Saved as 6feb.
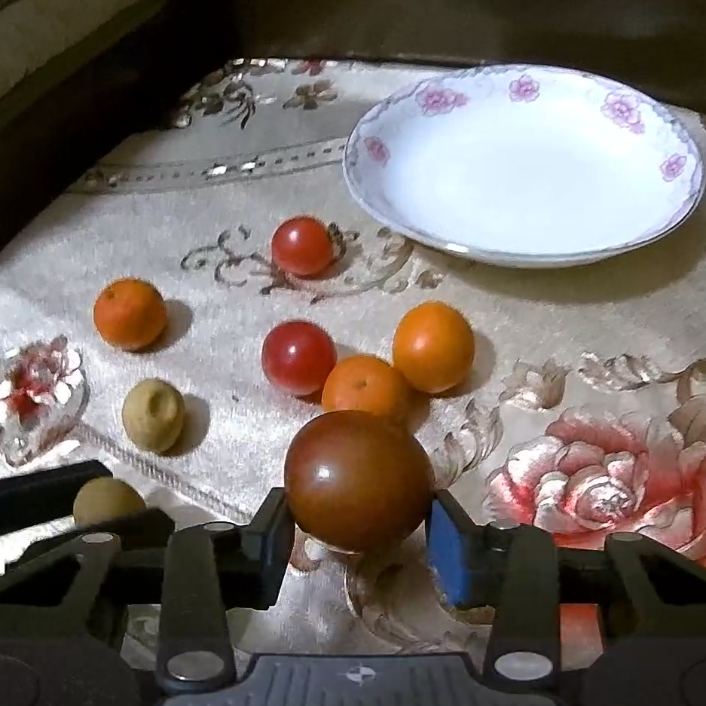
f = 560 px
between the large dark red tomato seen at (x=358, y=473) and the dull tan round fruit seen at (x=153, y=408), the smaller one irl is the dull tan round fruit.
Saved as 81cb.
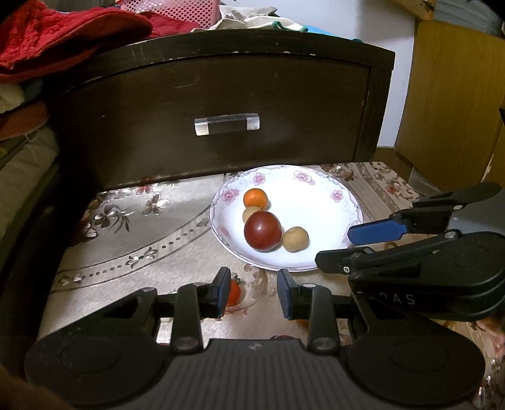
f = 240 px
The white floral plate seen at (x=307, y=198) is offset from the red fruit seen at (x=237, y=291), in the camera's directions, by 9 cm to the right, 9 cm up and 10 cm forward.
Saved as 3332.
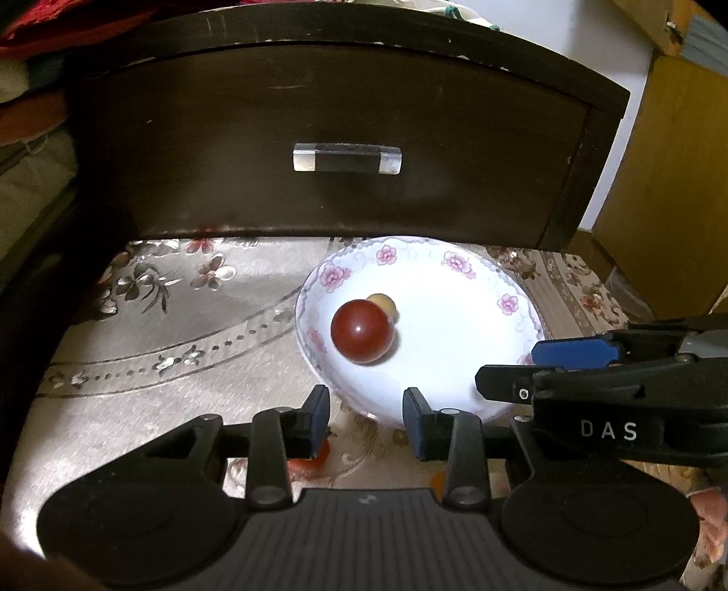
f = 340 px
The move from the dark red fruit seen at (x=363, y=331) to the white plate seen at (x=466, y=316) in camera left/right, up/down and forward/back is 8 cm to the right, 1 cm up and 5 cm forward.
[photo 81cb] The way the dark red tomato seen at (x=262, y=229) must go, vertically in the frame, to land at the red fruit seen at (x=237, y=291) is down.
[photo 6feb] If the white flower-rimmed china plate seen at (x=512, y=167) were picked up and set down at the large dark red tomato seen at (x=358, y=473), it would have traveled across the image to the left.
